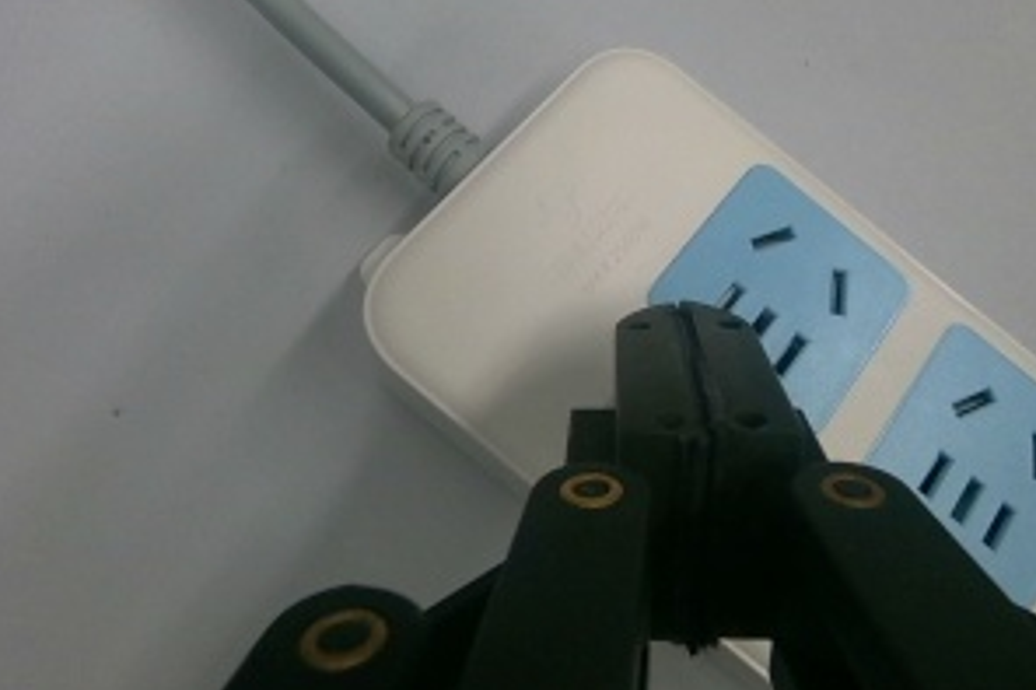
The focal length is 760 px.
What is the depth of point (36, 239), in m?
0.129
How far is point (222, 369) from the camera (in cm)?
13.0
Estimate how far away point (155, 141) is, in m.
0.137
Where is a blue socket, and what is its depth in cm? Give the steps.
Position in the image: (778, 285)
Edges: (702, 227), (871, 356)
Apparent span = sqrt((871 - 702)^2 + (356 - 227)^2) = 213 px
Real span ≈ 3.4 cm
Distance = focal length * real span / apparent span = 760 * 3.4 / 213 = 12.1 cm
